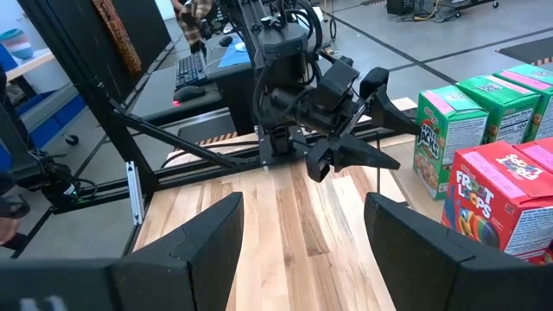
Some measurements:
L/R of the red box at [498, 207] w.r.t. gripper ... right
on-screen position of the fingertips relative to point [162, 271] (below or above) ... above
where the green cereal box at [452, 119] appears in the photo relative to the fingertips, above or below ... above
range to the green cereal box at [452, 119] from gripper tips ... 0.251 m
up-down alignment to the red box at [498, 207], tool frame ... down by 0.054 m
